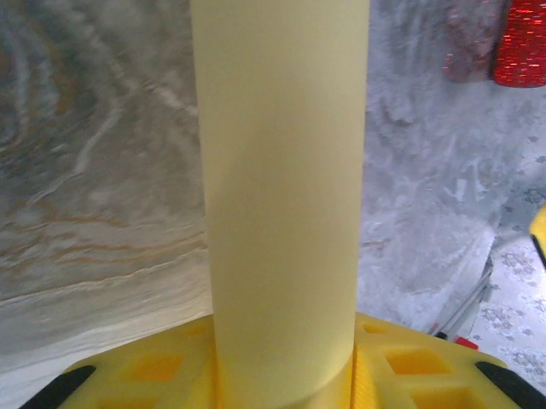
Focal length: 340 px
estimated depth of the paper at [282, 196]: 5.0 centimetres
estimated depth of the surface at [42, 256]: 8.0 centimetres
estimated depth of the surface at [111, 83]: 7.9 centimetres
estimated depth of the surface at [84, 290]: 9.0 centimetres
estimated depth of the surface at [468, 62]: 22.3 centimetres
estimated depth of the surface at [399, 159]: 19.7 centimetres
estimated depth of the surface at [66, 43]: 7.0 centimetres
